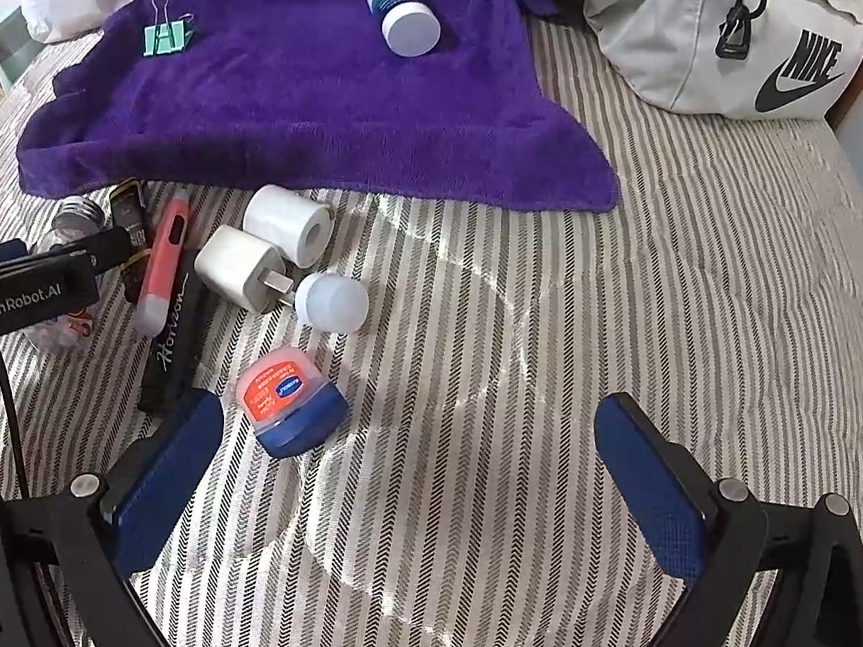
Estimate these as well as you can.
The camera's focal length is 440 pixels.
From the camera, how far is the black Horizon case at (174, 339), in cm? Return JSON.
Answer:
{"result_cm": 16.6}
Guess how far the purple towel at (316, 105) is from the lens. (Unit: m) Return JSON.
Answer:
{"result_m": 0.242}
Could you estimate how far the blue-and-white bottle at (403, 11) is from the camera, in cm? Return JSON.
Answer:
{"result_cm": 23.7}
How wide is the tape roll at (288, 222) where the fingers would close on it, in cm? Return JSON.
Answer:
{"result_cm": 2.4}
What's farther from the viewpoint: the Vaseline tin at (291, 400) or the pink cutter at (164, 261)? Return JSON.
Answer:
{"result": "pink cutter"}
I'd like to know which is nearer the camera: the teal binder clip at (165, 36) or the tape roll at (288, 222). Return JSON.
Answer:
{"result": "tape roll"}
